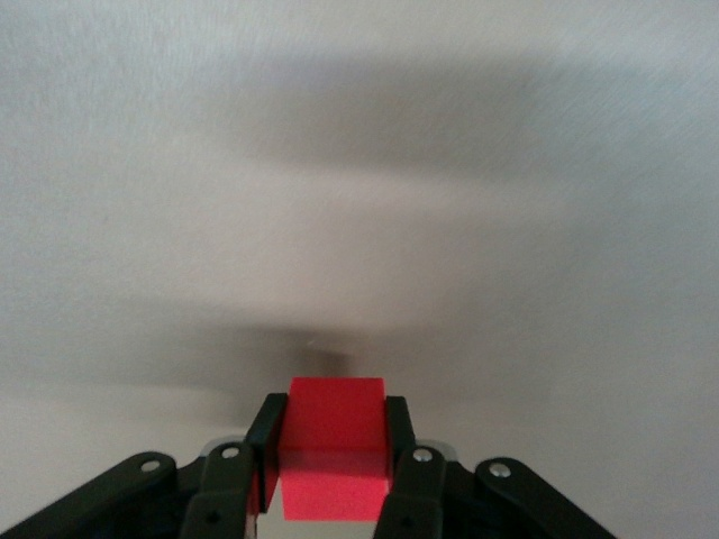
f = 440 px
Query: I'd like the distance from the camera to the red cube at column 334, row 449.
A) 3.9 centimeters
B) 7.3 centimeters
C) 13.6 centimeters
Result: C) 13.6 centimeters
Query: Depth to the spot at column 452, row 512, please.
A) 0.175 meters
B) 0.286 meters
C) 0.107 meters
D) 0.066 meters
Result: C) 0.107 meters
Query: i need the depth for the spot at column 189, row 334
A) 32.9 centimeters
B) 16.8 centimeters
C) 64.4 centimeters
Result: B) 16.8 centimeters
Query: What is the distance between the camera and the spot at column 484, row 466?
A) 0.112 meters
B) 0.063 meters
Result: A) 0.112 meters
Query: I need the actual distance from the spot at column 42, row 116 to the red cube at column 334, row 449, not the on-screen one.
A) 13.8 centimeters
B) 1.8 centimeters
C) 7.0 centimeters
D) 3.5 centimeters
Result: A) 13.8 centimeters
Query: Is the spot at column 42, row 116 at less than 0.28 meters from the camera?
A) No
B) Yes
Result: B) Yes
